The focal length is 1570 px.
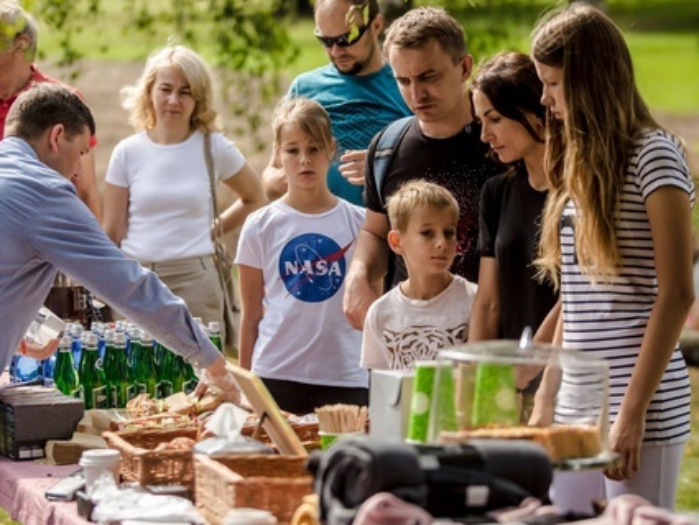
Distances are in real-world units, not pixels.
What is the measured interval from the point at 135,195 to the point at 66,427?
85.3 inches

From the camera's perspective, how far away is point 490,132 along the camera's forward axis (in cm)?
410

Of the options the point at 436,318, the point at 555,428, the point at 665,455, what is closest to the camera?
the point at 555,428

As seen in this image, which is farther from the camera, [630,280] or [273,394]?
[273,394]

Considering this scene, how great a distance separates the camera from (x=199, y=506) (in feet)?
10.9

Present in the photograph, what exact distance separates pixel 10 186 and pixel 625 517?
1850mm

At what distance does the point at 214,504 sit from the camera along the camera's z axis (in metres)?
3.23

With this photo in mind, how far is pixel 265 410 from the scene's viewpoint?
3435 mm

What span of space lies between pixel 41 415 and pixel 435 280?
114 cm

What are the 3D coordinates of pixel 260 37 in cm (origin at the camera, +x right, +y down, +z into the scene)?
(-66, -167, 1158)

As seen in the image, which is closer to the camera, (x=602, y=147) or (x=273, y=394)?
(x=602, y=147)

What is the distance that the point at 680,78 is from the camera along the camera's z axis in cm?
3642

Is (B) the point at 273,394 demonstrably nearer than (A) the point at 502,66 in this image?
No

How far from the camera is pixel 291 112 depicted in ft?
16.3

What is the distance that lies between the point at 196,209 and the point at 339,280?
4.45 ft

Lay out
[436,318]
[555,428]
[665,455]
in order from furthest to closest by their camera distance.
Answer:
[436,318], [665,455], [555,428]

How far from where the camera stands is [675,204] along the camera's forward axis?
348cm

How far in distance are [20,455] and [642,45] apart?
37.4m

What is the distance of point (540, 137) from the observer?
161 inches

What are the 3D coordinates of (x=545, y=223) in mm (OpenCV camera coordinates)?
(474, -96, 3817)

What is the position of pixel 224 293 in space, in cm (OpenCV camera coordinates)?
(-51, 13, 643)

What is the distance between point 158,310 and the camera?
12.8 ft

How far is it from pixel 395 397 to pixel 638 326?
698 mm
